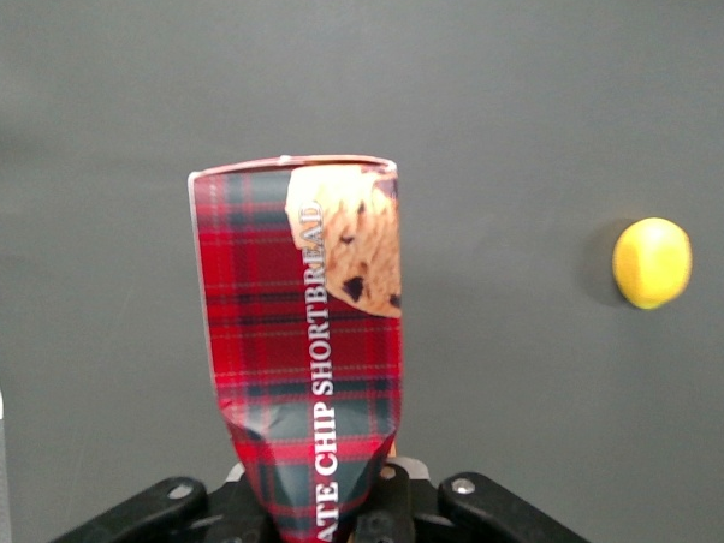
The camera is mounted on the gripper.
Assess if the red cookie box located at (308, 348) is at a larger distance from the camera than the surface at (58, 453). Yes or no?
no

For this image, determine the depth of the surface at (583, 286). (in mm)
I'd estimate 444 millimetres.

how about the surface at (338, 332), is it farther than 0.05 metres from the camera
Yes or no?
yes

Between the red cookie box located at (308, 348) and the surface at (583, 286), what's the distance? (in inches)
They're about 16.4 inches apart.

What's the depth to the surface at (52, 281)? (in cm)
About 43.6 centimetres.

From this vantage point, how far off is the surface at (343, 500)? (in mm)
That's 91 millimetres.

